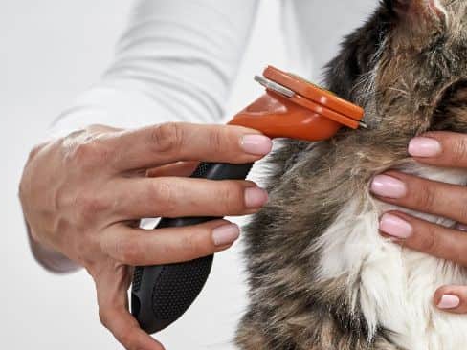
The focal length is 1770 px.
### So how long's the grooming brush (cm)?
Around 16 centimetres long.

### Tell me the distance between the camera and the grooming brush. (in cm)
It's roughly 95 centimetres from the lens.

